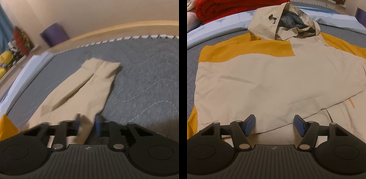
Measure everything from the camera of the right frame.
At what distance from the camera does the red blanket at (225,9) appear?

Approx. 16.8 inches.

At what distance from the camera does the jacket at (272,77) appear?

Approx. 8.9 inches.

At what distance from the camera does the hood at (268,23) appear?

Approx. 11.5 inches.

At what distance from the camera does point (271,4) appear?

Approx. 18.9 inches.

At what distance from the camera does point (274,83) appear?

Approx. 8.6 inches.

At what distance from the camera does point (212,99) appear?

Approx. 7.6 inches.

